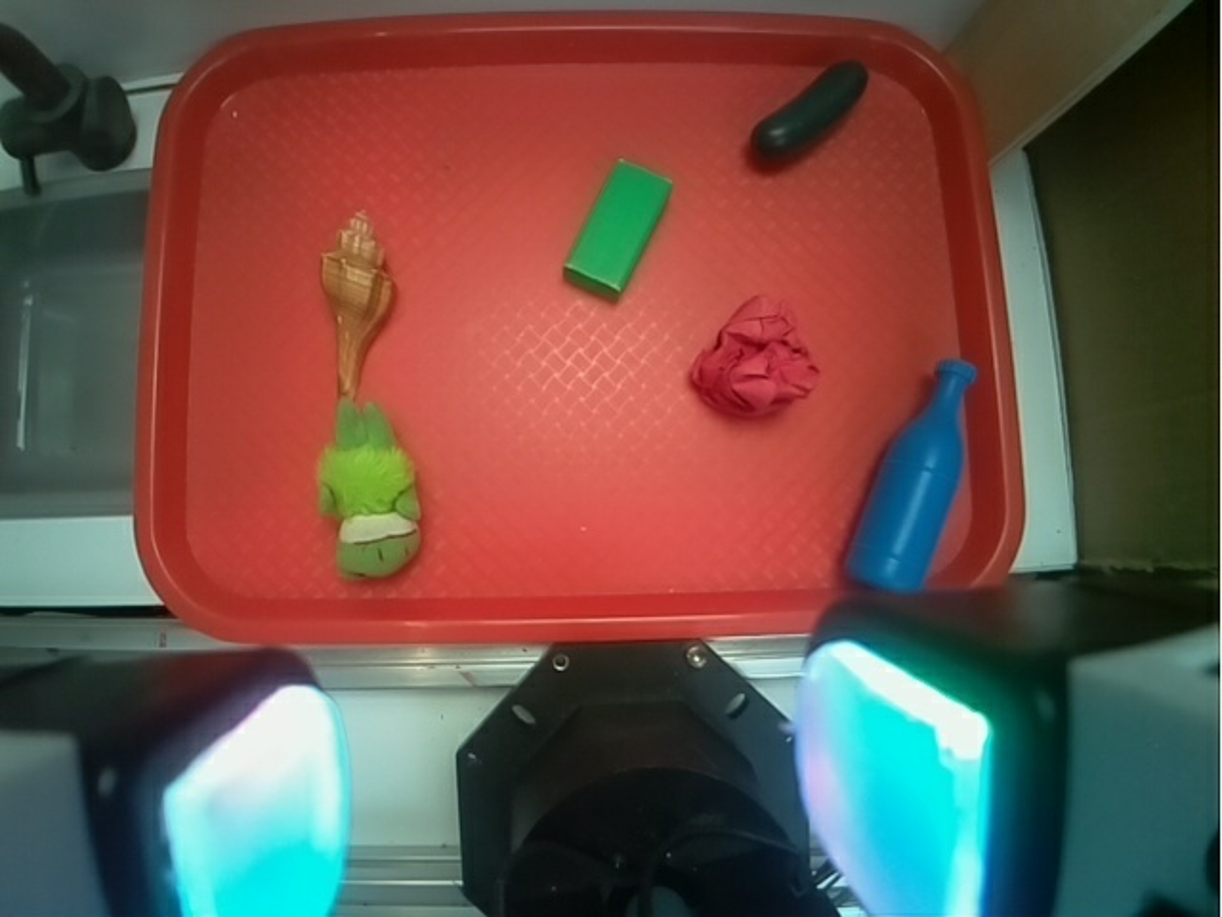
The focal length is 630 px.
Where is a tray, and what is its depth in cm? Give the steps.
Pixel: (191, 344)
Edges: (142, 335), (1005, 319)
Size in pixels = √((1005 - 142)² + (335 - 319)²) = 863 px
Real size ≈ 41.3 cm
Distance = focal length × real size / size in pixels = 630 × 41.3 / 863 = 30.1 cm
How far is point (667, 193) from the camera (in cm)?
29.9
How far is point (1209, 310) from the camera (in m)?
0.227
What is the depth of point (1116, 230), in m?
0.272
